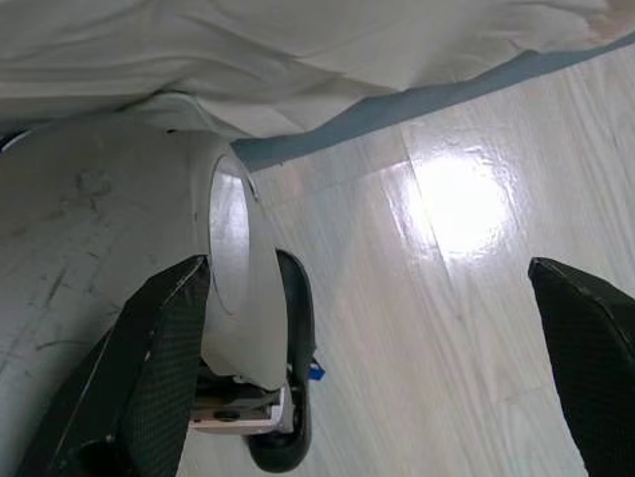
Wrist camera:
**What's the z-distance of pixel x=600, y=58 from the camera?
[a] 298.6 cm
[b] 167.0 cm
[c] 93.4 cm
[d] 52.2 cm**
[d] 52.2 cm

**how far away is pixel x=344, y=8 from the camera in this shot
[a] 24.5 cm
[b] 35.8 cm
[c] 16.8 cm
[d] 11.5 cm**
[c] 16.8 cm

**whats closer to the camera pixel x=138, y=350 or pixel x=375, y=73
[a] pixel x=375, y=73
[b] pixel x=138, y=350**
[b] pixel x=138, y=350

